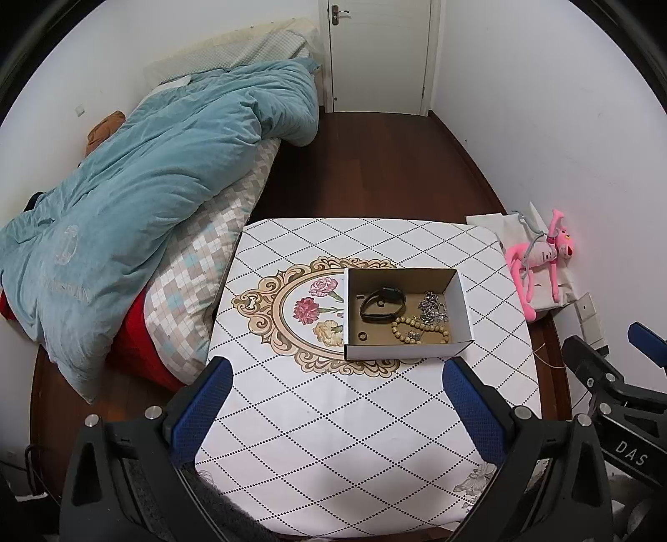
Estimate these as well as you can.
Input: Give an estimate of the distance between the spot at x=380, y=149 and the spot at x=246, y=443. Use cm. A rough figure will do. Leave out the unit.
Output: 168
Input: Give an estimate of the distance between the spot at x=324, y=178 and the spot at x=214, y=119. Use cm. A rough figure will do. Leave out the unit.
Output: 88
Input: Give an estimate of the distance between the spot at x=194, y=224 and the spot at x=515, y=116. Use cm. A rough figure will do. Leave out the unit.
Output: 134
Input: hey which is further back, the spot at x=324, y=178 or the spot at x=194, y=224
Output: spot at x=324, y=178
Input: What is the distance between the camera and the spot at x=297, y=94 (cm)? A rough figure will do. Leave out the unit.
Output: 97
